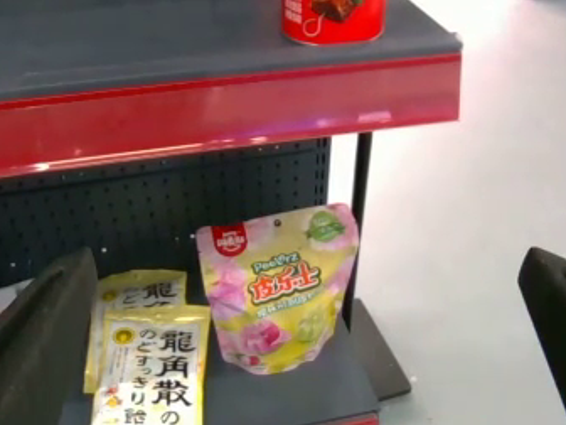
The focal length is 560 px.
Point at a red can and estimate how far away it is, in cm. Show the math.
Pixel: (334, 10)
Edges: (283, 13), (384, 13)
Size in pixels = 384 - 283 = 101 px
Physical size ≈ 6.1 cm
Distance from the camera = focal length * physical size / size in pixels = 560 * 6.1 / 101 = 33.8 cm
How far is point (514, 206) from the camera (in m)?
1.729
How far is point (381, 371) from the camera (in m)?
1.263
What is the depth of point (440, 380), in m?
1.275
